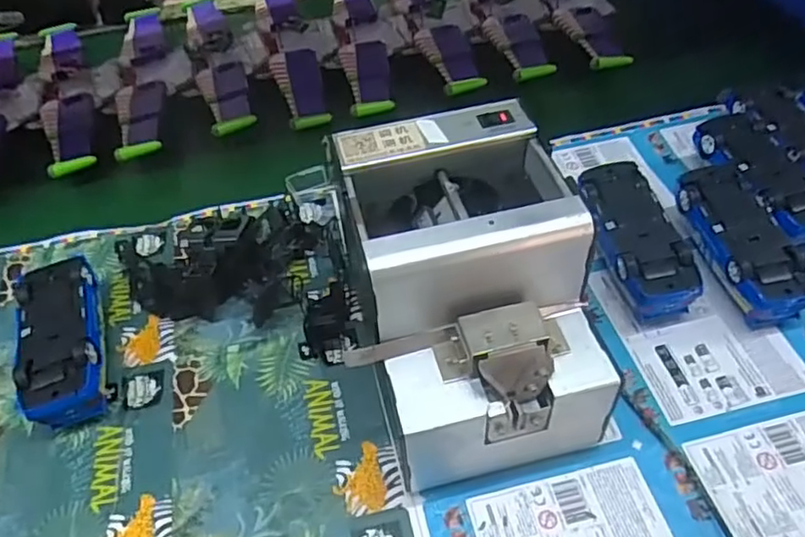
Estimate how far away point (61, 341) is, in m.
0.422
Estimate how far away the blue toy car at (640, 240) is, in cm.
47.4
